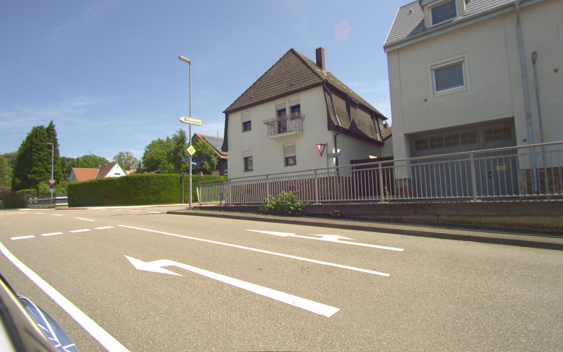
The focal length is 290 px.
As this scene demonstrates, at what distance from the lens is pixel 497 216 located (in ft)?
23.8

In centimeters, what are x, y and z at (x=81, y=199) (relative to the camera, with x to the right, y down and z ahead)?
(-2059, 247, 3086)

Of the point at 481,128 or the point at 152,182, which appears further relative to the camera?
the point at 152,182

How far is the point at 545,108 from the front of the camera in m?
11.2

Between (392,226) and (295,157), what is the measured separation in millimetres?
11152

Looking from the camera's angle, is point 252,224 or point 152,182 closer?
point 252,224

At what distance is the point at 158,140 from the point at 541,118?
81152 millimetres

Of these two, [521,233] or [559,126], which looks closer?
[521,233]

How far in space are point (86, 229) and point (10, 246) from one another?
324 cm

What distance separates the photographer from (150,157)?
7373cm

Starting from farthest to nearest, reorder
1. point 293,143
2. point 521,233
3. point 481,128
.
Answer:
point 293,143 → point 481,128 → point 521,233

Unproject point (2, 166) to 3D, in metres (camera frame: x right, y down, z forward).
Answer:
(-67.85, -2.12, 72.16)

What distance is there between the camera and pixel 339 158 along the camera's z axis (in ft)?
56.8

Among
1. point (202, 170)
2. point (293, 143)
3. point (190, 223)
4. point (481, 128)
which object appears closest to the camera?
point (190, 223)

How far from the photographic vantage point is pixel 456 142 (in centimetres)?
1440

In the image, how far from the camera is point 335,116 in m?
17.2

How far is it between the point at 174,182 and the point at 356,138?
1901cm

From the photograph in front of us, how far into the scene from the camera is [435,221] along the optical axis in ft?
26.9

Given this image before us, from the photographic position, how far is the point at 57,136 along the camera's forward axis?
172 ft

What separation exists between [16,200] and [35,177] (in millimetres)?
4434

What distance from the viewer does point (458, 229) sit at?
7724 mm

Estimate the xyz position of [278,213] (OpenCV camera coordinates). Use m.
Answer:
(0.06, 1.51, 11.78)

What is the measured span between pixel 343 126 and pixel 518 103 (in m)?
8.23
